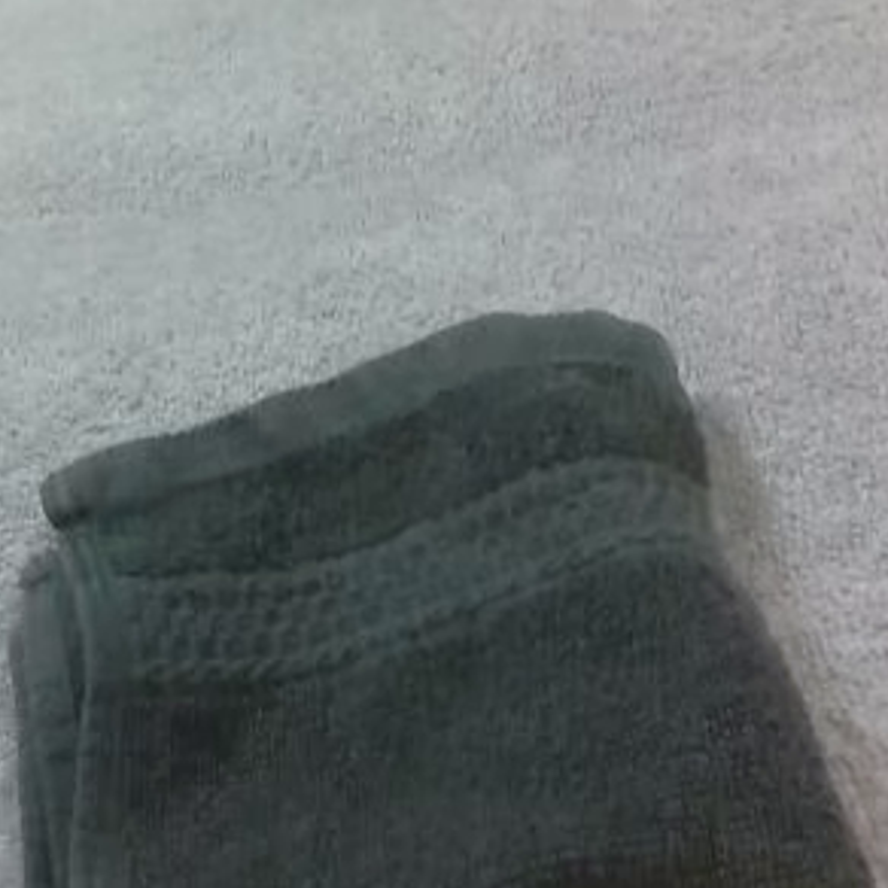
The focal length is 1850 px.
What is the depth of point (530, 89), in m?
0.49
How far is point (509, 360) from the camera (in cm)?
38.3
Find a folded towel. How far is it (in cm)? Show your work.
Position in the image: (424, 707)
Endpoints: (18, 789), (752, 603)
Apparent span = √((752 − 18)² + (789 − 603)²) = 757 px
Real span ≈ 14.2 cm
Distance = focal length × real span / apparent span = 1850 × 14.2 / 757 = 34.7 cm
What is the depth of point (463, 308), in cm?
43.6
